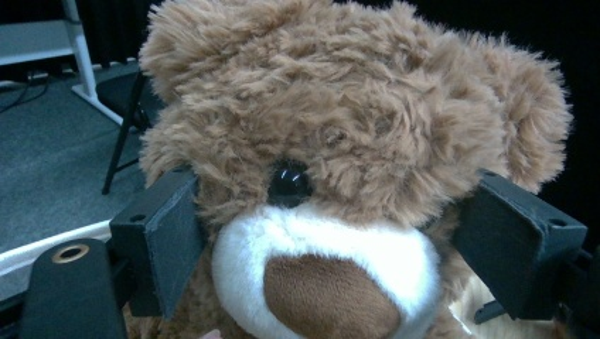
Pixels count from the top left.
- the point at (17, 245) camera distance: 37.0 inches
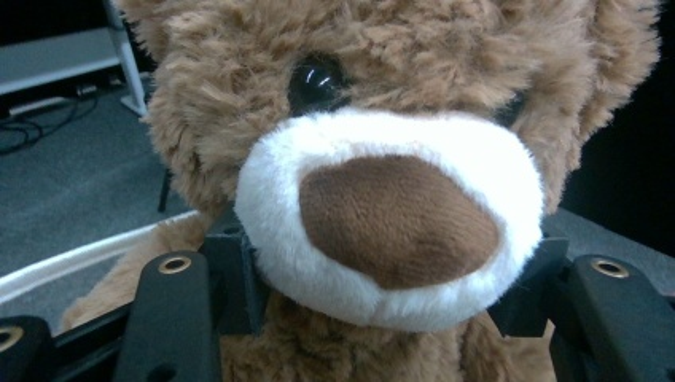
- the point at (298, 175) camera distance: 2.8 inches
